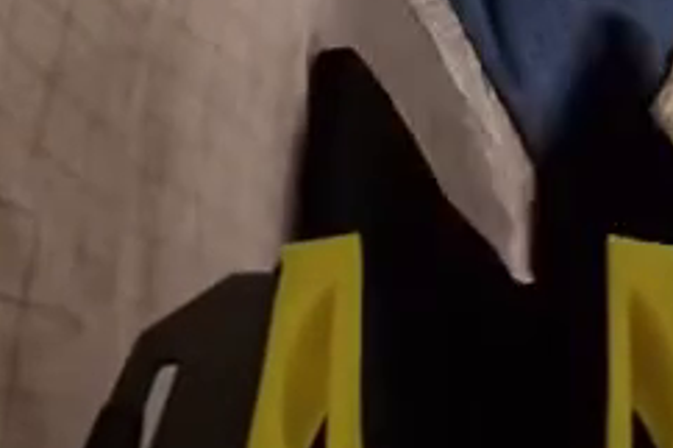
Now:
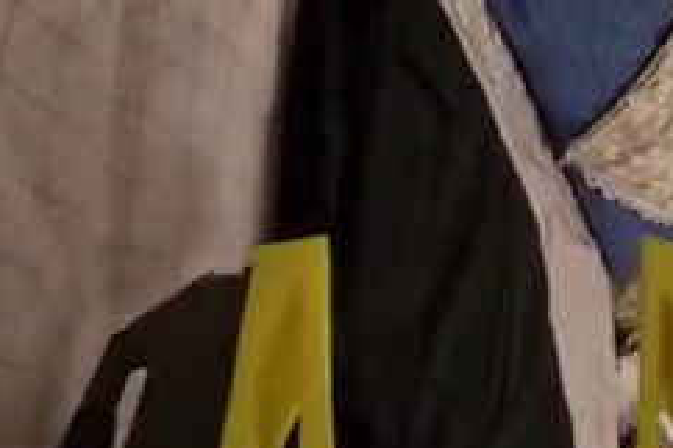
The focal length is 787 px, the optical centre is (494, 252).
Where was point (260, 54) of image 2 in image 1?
[269, 126]
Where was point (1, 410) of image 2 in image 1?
[48, 443]
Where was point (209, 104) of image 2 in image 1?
[225, 173]
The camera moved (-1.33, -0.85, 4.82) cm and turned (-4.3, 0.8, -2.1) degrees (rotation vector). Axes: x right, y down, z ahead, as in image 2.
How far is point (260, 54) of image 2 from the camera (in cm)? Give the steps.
Same point in image 1: (269, 126)
Lens distortion: too large to triangulate
Estimated depth ≈ 54.2 cm
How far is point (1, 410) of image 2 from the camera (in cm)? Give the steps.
Same point in image 1: (48, 443)
Lens distortion: too large to triangulate
Estimated depth ≈ 29.3 cm
